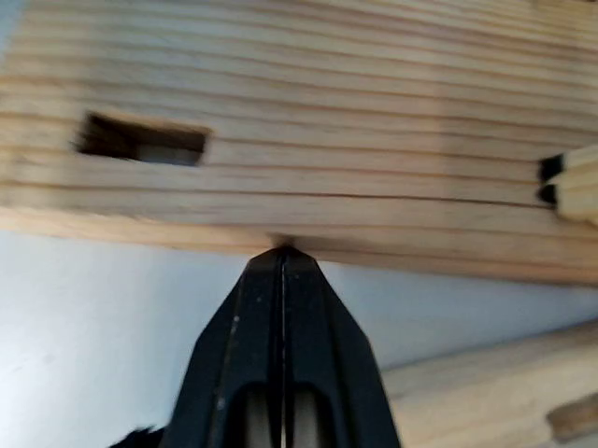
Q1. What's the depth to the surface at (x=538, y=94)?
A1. 4.5 in.

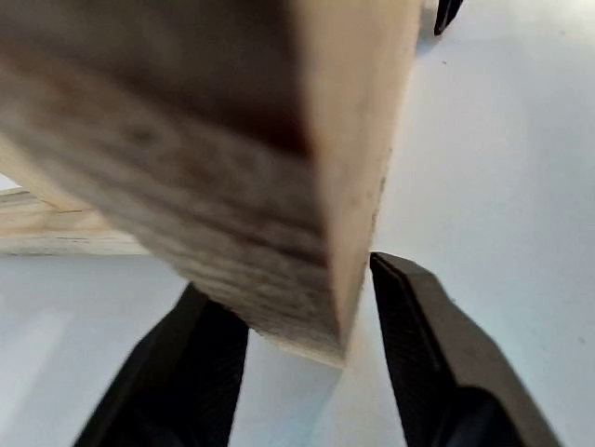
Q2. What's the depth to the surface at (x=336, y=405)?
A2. 3.9 in.

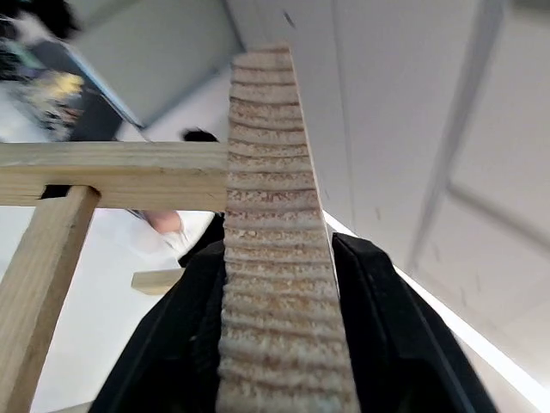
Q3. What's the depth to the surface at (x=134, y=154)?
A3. 4.7 in.

